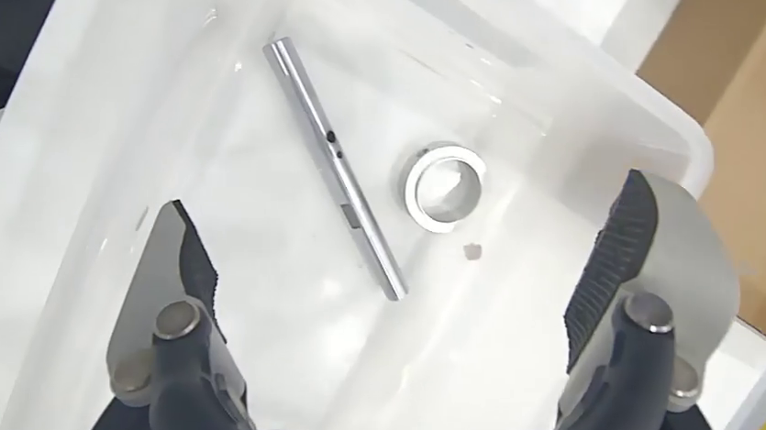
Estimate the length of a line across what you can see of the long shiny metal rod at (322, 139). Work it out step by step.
True size ≈ 15.8 cm
Endpoints: (276, 40), (397, 299)
Size in pixels = √((397 − 276)² + (299 − 40)²) = 286 px
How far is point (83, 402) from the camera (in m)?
0.234
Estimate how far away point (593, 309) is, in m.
0.092
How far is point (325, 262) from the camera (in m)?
0.251
